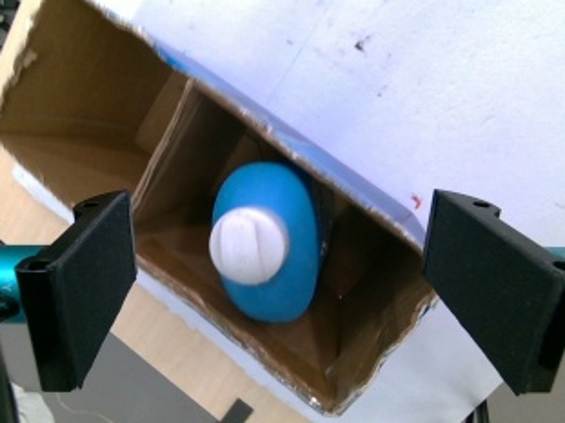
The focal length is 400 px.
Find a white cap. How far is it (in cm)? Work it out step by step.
Position in the image: (249, 236)
Edge pixels: (209, 245), (287, 245)
Size in pixels = 287 - 209 = 78 px
True size: about 3.2 cm
Depth = focal length * true size / size in pixels = 400 * 3.2 / 78 = 16.4 cm
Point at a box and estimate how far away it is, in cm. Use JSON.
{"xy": [118, 118], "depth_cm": 34.4}
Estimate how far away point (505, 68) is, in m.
0.296
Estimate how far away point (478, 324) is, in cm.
8.6
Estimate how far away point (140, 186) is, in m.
0.209
